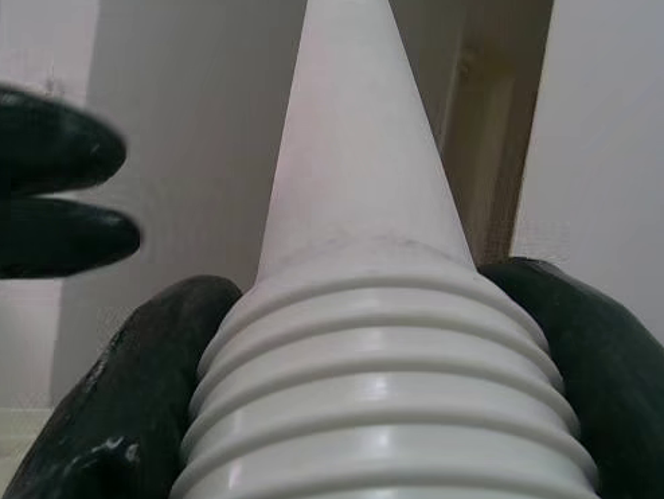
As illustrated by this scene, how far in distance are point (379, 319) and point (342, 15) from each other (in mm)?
74

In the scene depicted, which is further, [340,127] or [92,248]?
[92,248]

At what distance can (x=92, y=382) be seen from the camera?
2.49 inches

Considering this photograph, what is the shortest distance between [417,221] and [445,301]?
0.02 metres

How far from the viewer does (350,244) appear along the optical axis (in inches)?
2.85

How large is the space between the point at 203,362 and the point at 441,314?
3.1 centimetres

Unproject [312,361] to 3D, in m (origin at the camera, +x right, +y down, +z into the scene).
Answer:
(-0.002, 0.012, 0.058)

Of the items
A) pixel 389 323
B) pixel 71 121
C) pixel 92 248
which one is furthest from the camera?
pixel 92 248

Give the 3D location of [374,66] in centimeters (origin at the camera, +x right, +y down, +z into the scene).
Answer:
(0.8, -3.4, 10.0)

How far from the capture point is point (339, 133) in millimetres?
88

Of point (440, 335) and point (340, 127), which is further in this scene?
point (340, 127)

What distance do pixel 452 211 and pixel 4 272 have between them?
0.470 ft

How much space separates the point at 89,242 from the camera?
0.551 feet

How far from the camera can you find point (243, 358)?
0.209 feet

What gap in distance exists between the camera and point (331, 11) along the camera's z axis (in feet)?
0.37

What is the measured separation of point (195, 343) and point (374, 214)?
0.03 m

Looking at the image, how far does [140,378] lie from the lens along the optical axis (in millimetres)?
64

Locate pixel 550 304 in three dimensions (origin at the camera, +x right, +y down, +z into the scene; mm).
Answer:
(30, 8, 76)

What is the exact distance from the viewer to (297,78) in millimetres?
106

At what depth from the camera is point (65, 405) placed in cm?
6.2

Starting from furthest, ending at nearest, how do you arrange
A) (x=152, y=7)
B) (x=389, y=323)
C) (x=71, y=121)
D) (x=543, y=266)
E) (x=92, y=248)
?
1. (x=152, y=7)
2. (x=92, y=248)
3. (x=71, y=121)
4. (x=543, y=266)
5. (x=389, y=323)

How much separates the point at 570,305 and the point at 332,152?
1.62 inches
